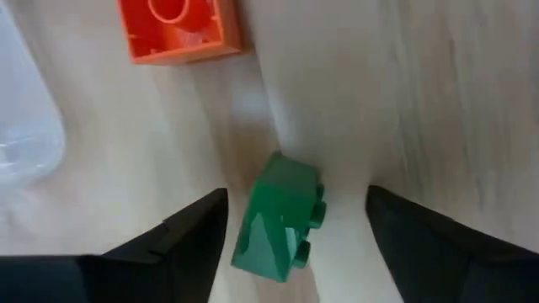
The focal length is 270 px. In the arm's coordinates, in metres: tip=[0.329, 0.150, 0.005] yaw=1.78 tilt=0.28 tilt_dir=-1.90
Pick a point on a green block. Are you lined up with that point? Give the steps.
Green block: at (285, 211)
Where the gripper would land: (297, 201)
Gap right in the picture ≈ 0.001 m
Gap up in the picture ≈ 0.008 m (measured parallel to the ground, though from here the point appears below the landing spot)
Picture right, in the arm's axes = (cos(yaw), sin(yaw)) = (cos(1.78), sin(1.78)) = (-0.208, 0.978)
Picture up, in the arm's axes = (-sin(yaw), cos(yaw)) = (-0.978, -0.208)
Move = gap right * picture right + gap up * picture up = 0.001 * (-0.208, 0.978) + 0.008 * (-0.978, -0.208) = (-0.008, -0.001) m
New position = tip + move = (0.329, 0.150) + (-0.008, -0.001) = (0.321, 0.149) m
Distance to move = sqrt((-0.008)^2 + (-0.001)^2) = 0.008 m
Lined up (within 0.02 m)? 0.008 < 0.02, so yes
